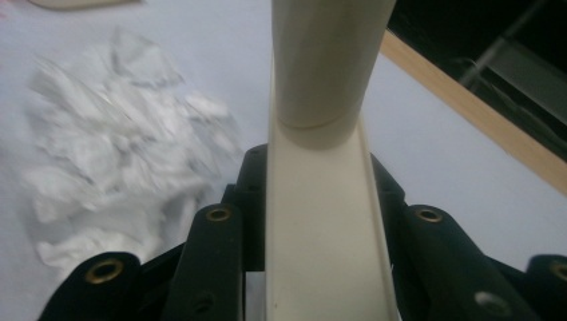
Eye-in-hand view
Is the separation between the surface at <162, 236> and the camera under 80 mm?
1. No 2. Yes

1

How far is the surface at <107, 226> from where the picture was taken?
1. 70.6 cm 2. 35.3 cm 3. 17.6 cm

3

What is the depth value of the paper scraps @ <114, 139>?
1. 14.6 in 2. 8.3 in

2

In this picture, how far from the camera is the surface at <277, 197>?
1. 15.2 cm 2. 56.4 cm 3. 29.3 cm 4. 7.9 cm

4

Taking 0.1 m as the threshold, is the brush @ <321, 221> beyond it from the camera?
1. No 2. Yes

1

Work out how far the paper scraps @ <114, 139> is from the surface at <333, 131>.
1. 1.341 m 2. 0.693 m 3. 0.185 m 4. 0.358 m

3

